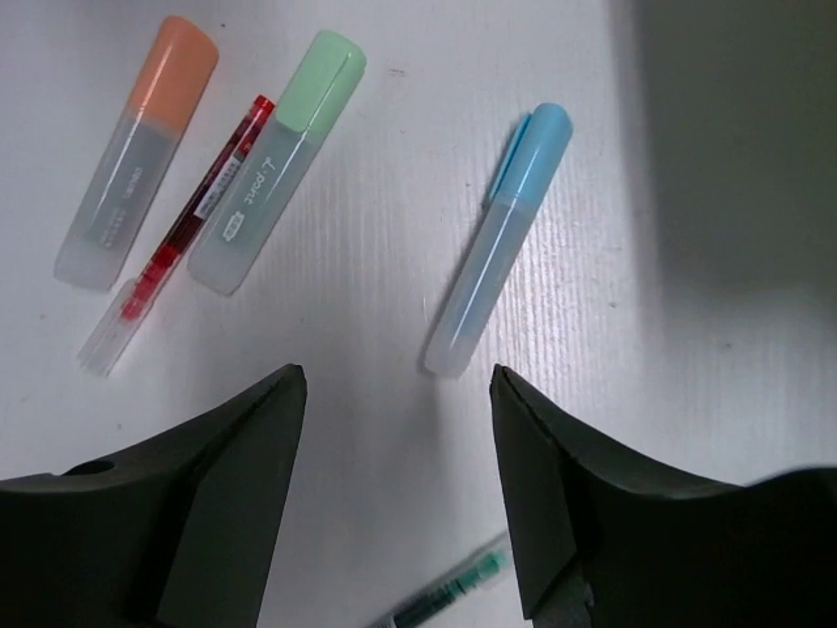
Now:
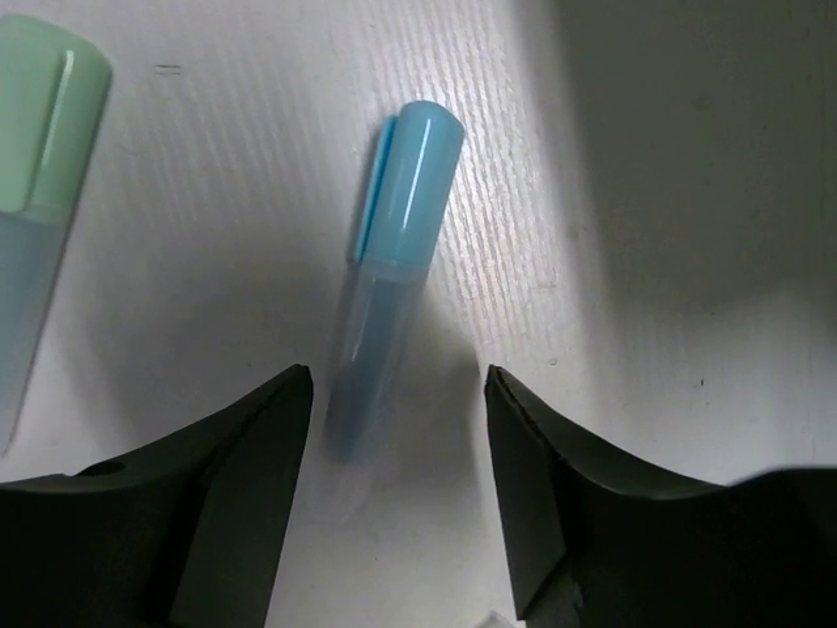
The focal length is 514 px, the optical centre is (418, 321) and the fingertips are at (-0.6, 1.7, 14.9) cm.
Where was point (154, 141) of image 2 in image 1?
[377, 112]
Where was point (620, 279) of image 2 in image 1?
[669, 250]
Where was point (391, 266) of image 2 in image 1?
[514, 200]
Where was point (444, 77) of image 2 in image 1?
[563, 100]
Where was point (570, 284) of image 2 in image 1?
[632, 249]
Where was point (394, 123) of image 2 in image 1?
[528, 119]
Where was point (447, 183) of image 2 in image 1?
[558, 158]
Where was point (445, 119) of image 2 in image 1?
[563, 117]
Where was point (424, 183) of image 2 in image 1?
[543, 153]
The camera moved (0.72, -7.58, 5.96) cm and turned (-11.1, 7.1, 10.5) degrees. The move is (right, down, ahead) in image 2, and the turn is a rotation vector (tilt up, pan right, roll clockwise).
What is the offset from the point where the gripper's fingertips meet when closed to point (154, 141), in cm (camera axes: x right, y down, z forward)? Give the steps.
In image 1: (377, 112)
Lens distortion: small
Corrected for the turn = (377, 112) rotated by (11.1, -7.1, -10.5) degrees = (251, -3)
Shift in y = -3 - 141 = -144 px
Pixels from centre = -3 - 321 = -324 px
Depth = (focal length * move down - pixels from centre * move ahead) / shift = (514 * (-7.58) - (-324) * 5.96) / (-144) = (-3896.12 - (-1931.04)) / (-144) = -1965.08 / (-144) = 13.6 cm
Right of the camera = (x - centre x) * depth / focal length = (154 - 418) * 13.6 / 514 = -7.0 cm
Down from the camera = (y - centre y) * depth / focal length = (141 - 321) * 13.6 / 514 = -4.8 cm
From the fingertips = (right, down, depth) - fingertips = (-7.0, -4.8, 13.6) - (-0.6, 1.7, 14.9) = (-6.4, -6.5, -1.3) cm
Would the fingertips close on that exact spot? no
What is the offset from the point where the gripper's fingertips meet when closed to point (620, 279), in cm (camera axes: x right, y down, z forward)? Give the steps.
In image 1: (669, 250)
Lens distortion: small
Corrected for the turn = (669, 250) rotated by (11.1, -7.1, -10.5) degrees = (580, 111)
Shift in y = 111 - 279 = -168 px
Pixels from centre = 111 - 321 = -210 px
Depth = (focal length * move down - pixels from centre * move ahead) / shift = (514 * (-7.58) - (-210) * 5.96) / (-168) = (-3896.12 - (-1251.6)) / (-168) = -2644.52 / (-168) = 15.7 cm
Right of the camera = (x - centre x) * depth / focal length = (620 - 418) * 15.7 / 514 = 6.2 cm
Down from the camera = (y - centre y) * depth / focal length = (279 - 321) * 15.7 / 514 = -1.3 cm
From the fingertips = (right, down, depth) - fingertips = (6.2, -1.3, 15.7) - (-0.6, 1.7, 14.9) = (6.8, -3.0, 0.8) cm
Would the fingertips close on that exact spot? no
